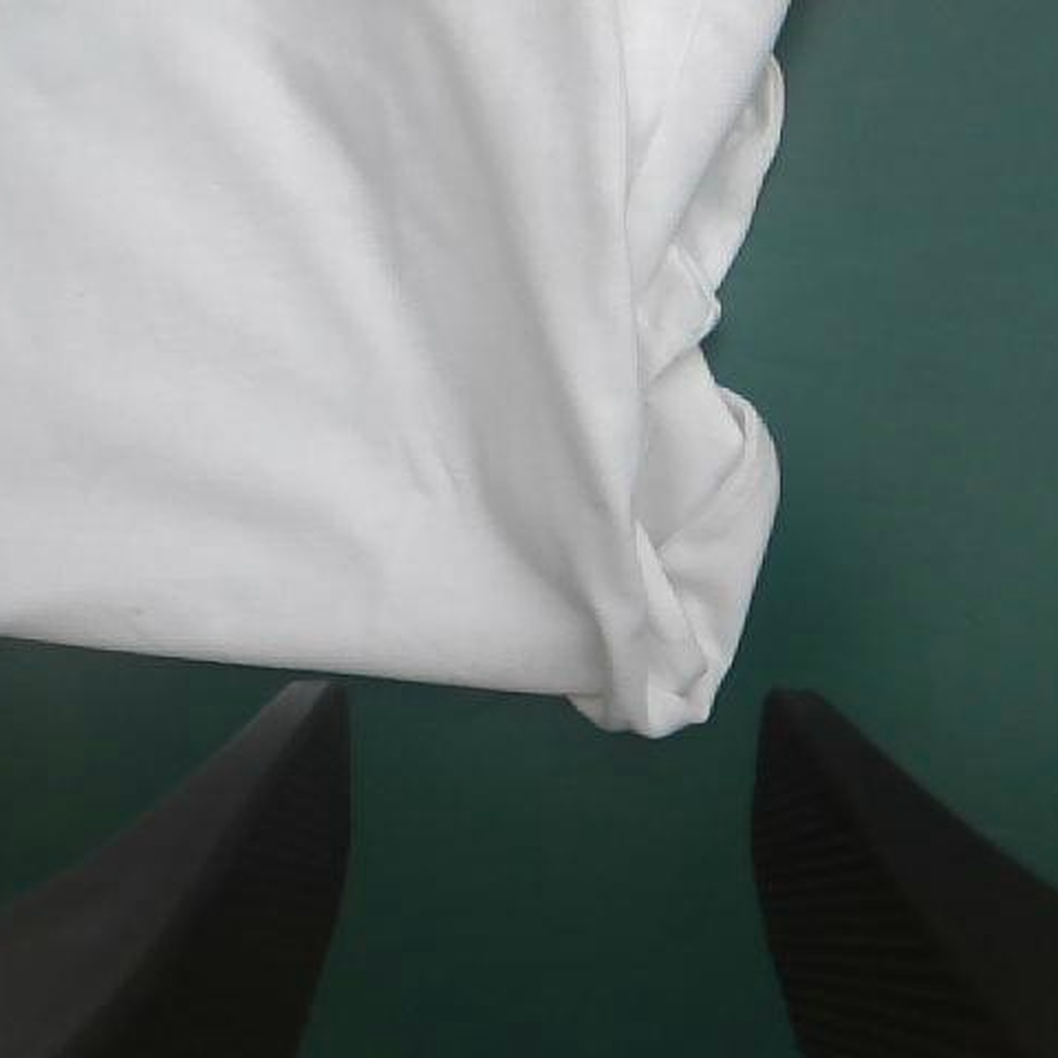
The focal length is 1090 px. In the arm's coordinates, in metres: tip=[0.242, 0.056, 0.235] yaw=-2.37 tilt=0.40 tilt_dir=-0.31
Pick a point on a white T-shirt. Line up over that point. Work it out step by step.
White T-shirt: pixel (270, 325)
Where the gripper would land: (657, 605)
Error right in the picture ≈ -0.103 m
Error up in the picture ≈ 0.068 m
Picture right, in the arm's axes = (cos(yaw), sin(yaw)) = (cos(-2.37), sin(-2.37)) = (-0.717, -0.697)
Picture up, in the arm's axes = (-sin(yaw), cos(yaw)) = (0.697, -0.717)
Move = error right · picture right + error up · picture up = -0.103 · (-0.717, -0.697) + 0.068 · (0.697, -0.717) = (0.121, 0.023) m
Goal = tip + move = (0.242, 0.056) + (0.121, 0.023) = (0.363, 0.079) m
Distance to move = √(0.121² + 0.023²) = 0.123 m
Lined up before the move (within 0.02 m)? 0.123 ≥ 0.02, so no
